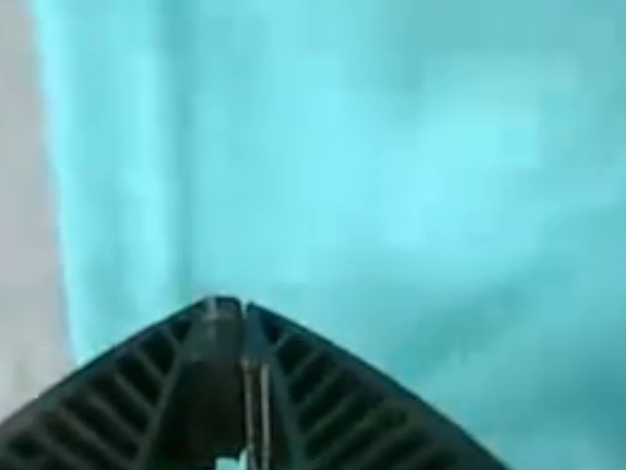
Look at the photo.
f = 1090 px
[request] Give the depth of point (46, 145) relative to the camera. Roughly is fine. Tell me briefly.
[reply] Somewhere near 17 cm.
[request] Give the depth of point (226, 279) relative to the camera. Roughly is fine. Tell me briefly.
[reply] Somewhere near 18 cm.
[request] Give the depth of point (272, 291) relative to the camera. Roughly is fine. Tell me briefly.
[reply] Somewhere near 18 cm.
[request] Give the depth of point (267, 248) relative to the camera. Roughly is fine. Tell me briefly.
[reply] Somewhere near 18 cm.
[request] Give the depth of point (612, 389) relative to the camera. Roughly is fine. Tell me briefly.
[reply] Somewhere near 19 cm.
